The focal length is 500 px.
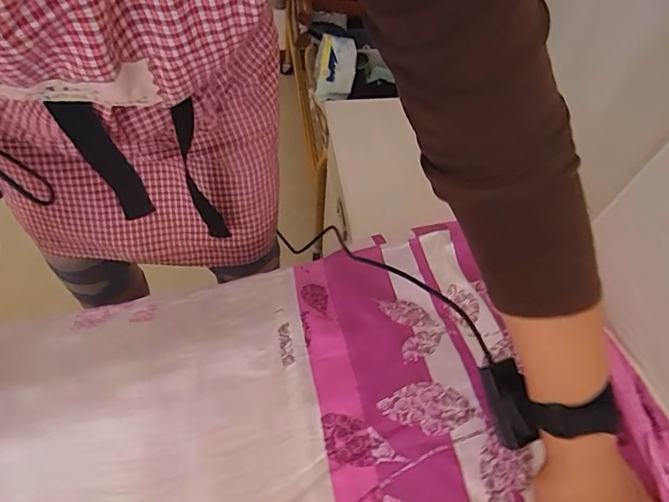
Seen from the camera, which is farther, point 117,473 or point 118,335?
point 118,335

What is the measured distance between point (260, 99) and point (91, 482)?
17.01 inches

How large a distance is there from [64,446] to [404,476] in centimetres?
30.8

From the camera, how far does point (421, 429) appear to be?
0.469 meters

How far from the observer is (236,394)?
1.602 feet

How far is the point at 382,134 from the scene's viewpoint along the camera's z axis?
2.606 ft

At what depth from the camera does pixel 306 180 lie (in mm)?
1219

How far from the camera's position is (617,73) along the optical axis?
0.643 metres

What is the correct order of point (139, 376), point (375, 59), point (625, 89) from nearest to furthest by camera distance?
point (139, 376) → point (625, 89) → point (375, 59)

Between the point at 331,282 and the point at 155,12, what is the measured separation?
0.373 m

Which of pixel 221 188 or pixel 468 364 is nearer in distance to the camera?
pixel 468 364

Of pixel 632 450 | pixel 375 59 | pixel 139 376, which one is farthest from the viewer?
pixel 375 59

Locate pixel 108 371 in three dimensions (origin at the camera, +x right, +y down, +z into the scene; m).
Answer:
(-0.231, 0.123, 0.515)

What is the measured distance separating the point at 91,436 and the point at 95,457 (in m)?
0.021

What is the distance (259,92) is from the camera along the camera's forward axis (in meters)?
0.591

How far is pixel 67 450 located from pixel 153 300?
0.635 feet

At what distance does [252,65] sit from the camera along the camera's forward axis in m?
0.568

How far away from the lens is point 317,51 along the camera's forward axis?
3.398 ft

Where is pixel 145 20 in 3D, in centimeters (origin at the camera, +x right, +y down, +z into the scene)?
(-10.6, -12.9, 28.2)

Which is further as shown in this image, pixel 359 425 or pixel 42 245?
pixel 42 245

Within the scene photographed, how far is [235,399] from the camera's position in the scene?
48.5 cm

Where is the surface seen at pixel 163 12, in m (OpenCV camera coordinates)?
(-0.093, -0.130, 0.274)

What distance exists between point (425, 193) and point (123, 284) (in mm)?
483
